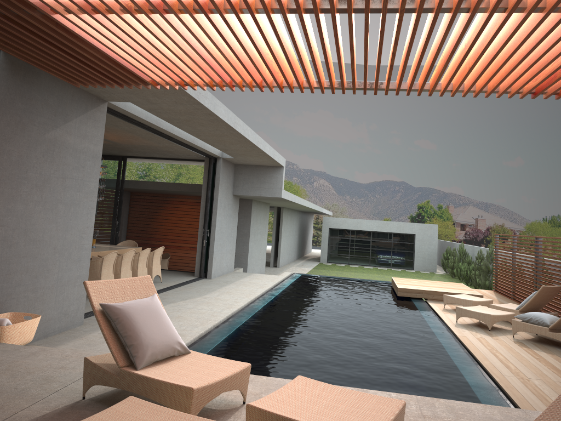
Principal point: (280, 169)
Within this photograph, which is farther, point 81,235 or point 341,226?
point 341,226

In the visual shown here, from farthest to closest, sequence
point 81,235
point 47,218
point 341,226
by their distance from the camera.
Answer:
point 341,226 → point 81,235 → point 47,218

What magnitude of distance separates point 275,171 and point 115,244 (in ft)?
17.0

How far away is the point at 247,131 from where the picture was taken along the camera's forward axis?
9.71 m

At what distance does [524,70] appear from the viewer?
4.08 metres

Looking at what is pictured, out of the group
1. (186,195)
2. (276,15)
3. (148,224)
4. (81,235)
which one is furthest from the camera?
(148,224)

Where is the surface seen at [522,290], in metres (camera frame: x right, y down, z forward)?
(6.10, 3.03, 12.21)

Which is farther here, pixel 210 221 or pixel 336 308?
pixel 210 221

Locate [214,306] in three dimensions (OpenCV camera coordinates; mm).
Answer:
(-1231, 2550, 9027)

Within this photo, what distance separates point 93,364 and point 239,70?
2.83 m

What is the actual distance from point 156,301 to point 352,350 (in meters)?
3.63

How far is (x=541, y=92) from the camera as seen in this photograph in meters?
4.66

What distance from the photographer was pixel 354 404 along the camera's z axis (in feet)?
9.96

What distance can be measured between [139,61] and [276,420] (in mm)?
3323

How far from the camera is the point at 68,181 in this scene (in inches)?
252

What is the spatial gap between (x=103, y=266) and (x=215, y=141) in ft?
11.0

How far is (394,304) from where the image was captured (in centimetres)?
1085

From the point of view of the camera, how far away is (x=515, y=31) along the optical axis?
3309 millimetres

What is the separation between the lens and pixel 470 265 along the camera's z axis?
22.0m

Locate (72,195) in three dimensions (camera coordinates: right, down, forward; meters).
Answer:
(-2.80, 0.35, 6.52)

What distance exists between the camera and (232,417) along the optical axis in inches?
132

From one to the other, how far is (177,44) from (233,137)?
5.69 m

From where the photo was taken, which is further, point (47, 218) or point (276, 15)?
point (47, 218)
